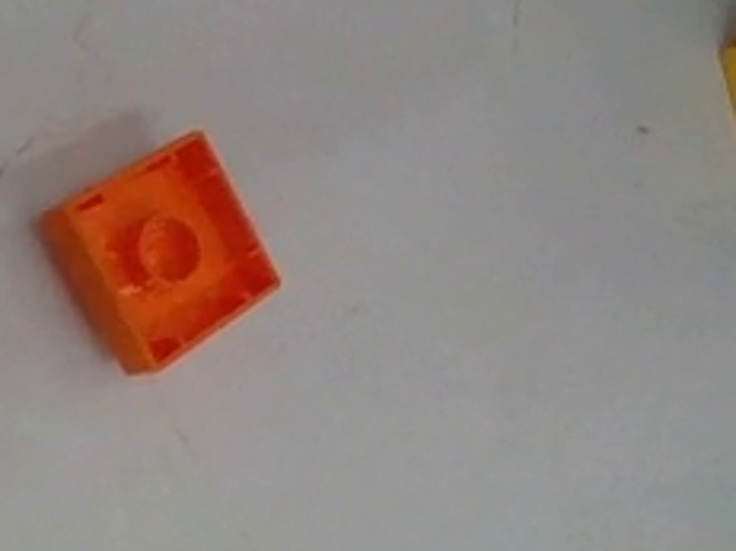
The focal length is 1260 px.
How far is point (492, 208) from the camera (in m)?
0.279
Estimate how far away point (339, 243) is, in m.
0.251
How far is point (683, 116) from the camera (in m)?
0.327
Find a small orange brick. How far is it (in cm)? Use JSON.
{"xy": [160, 256], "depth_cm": 21.5}
